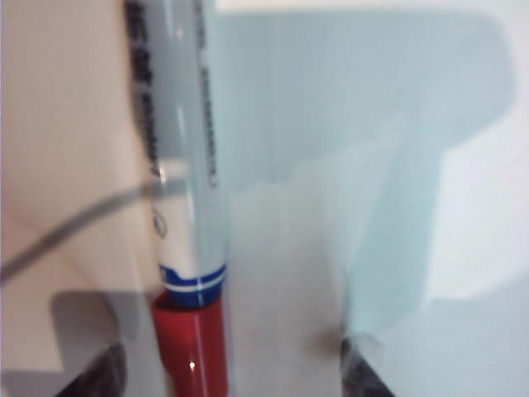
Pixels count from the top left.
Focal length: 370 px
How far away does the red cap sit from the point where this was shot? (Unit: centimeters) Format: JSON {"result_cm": 9.1}
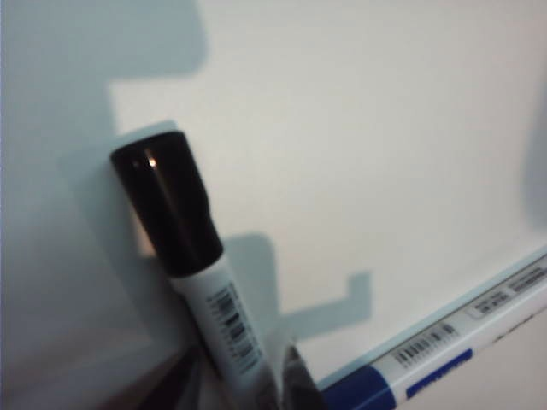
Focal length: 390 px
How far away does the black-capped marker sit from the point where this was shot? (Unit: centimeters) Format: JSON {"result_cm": 7.9}
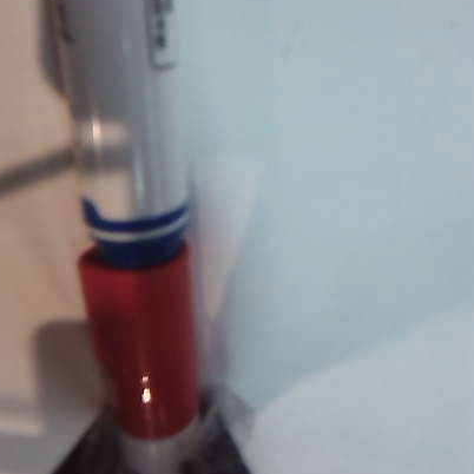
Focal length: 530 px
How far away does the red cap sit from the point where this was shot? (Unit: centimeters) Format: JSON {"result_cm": 7.7}
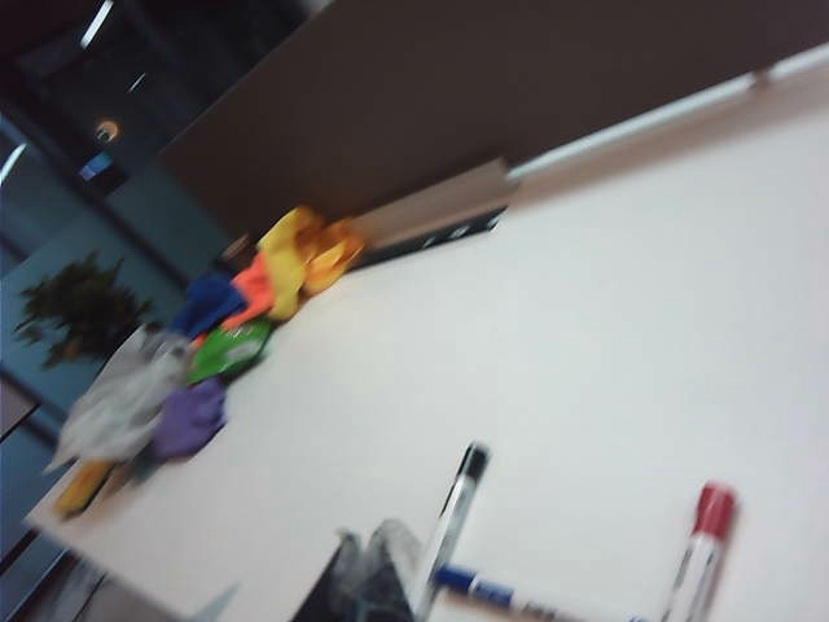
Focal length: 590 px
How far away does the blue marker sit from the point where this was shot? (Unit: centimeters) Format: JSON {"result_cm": 37.0}
